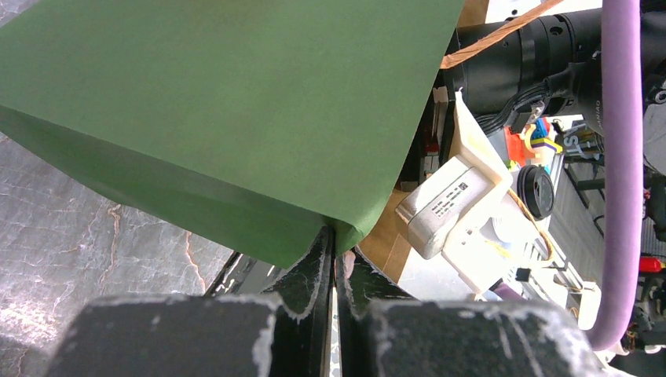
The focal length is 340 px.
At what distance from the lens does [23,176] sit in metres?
0.260

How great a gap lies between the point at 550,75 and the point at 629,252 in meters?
0.125

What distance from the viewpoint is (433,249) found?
0.158m

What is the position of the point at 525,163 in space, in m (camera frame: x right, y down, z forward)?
(0.415, -0.057, 0.748)

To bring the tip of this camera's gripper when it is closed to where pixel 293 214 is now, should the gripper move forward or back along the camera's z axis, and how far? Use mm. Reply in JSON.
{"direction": "back", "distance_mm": 24}

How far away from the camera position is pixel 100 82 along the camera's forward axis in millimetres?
146

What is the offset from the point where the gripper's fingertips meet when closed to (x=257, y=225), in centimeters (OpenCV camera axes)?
(-3.4, -0.2, 0.1)

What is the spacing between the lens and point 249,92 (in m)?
0.138

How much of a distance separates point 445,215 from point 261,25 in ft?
0.389

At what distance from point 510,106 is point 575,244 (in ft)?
10.975

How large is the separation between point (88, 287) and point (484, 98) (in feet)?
1.073

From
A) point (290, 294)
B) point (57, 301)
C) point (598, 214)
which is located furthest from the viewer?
point (598, 214)

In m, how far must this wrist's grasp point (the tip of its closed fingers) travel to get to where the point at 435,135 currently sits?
0.085

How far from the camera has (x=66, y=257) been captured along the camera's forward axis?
0.269 meters

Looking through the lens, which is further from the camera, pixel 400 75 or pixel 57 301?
pixel 57 301

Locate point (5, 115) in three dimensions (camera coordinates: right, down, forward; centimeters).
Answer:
(-15.2, -3.4, 15.4)

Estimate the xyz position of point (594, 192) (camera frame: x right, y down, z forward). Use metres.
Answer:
(2.519, 0.026, 3.300)

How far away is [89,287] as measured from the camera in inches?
10.89

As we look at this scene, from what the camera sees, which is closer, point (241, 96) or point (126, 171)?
point (241, 96)

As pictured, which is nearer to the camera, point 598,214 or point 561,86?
point 561,86

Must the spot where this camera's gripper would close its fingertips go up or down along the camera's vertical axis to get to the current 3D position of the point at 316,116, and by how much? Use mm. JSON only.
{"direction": "up", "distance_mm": 47}

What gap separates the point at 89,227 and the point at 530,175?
1.817ft

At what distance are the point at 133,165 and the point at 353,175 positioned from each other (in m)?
0.099

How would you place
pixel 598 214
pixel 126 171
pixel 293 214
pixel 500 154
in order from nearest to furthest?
pixel 293 214 → pixel 126 171 → pixel 500 154 → pixel 598 214

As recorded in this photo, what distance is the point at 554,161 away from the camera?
0.830m

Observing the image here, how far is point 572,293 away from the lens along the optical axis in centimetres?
81.6

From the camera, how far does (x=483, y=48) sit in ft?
0.578
